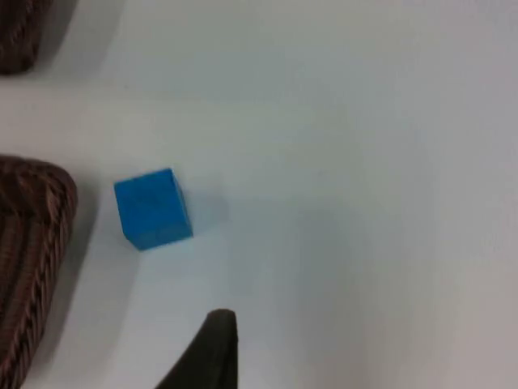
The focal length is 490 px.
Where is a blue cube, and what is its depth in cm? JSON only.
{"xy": [150, 198], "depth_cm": 39.4}
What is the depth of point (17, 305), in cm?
40.4
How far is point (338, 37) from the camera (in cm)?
50.0
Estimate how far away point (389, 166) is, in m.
0.448
